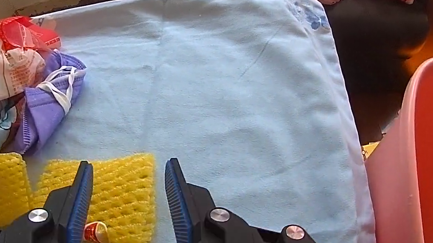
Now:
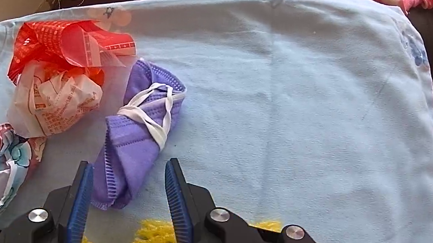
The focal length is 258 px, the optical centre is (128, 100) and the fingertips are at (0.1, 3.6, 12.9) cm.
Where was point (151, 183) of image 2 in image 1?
[60, 138]
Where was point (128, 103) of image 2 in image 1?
[43, 81]
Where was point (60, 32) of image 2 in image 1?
[3, 26]
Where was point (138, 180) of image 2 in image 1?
[45, 131]
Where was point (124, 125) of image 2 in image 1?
[37, 93]
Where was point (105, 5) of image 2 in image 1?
[38, 16]
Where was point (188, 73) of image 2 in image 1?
[93, 59]
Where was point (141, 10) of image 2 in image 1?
[63, 18]
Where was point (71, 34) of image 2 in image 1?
[11, 27]
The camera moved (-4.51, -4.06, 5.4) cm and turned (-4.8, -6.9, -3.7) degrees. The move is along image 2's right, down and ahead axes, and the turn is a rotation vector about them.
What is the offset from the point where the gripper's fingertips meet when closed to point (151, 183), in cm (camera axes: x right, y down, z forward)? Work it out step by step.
Match in image 1: (60, 138)
Lens distortion: small
With the camera's turn undone = (60, 138) rotated by (4.8, 6.9, 3.7) degrees = (91, 112)
Shift in y = 112 - 183 = -71 px
Pixels from centre = 112 - 100 = 12 px
Depth = (focal length * move down - pixels from centre * move ahead) / shift = (258 * (-4.06) - 12 * 5.4) / (-71) = (-1047.48 - 64.8) / (-71) = -1112.28 / (-71) = 15.7 cm
Right of the camera ≈ 1.5 cm
Down from the camera ≈ 5.2 cm
Offset = (right, down, depth) - fingertips = (1.5, 5.2, 15.7) - (0.1, 3.6, 12.9) = (1.4, 1.6, 2.8) cm
If I closed now, would that point be between the fingertips? no
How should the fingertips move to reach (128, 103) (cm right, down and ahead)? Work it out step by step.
Match in image 1: (43, 81)
Lens distortion: too large to triangulate
Depth by eye ≈ 16.3 cm
Right of the camera = (x - centre x) * depth / focal length = (128 - 128) * 16.3 / 258 = 0.0 cm
Down from the camera = (y - centre y) * depth / focal length = (103 - 100) * 16.3 / 258 = 0.2 cm
Offset = (right, down, depth) - fingertips = (0.0, 0.2, 16.3) - (0.1, 3.6, 12.9) = (-0.1, -3.4, 3.4) cm
If I closed now, would that point be between the fingertips? no
